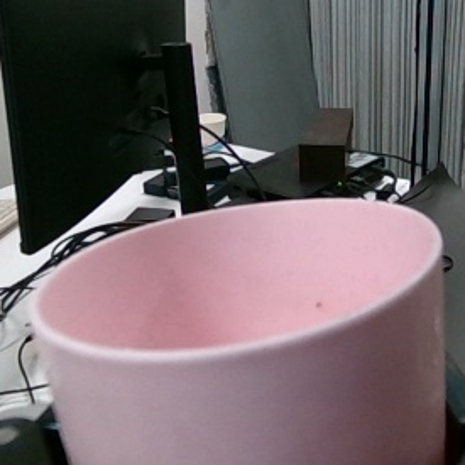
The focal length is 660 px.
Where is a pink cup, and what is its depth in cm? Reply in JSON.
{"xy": [247, 361], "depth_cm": 8.8}
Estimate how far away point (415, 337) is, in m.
0.10
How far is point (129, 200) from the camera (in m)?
1.22
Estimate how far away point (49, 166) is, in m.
0.74
